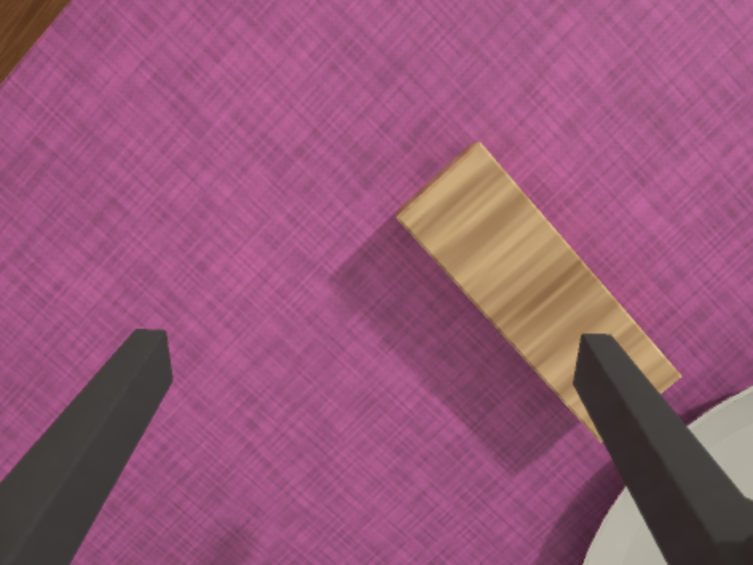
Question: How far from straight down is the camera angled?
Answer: roughly 11°

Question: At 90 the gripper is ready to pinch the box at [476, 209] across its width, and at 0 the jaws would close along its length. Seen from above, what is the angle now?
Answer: roughly 47°

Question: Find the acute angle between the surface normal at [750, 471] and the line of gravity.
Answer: roughly 0°

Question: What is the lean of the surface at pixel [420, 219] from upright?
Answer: roughly 90°

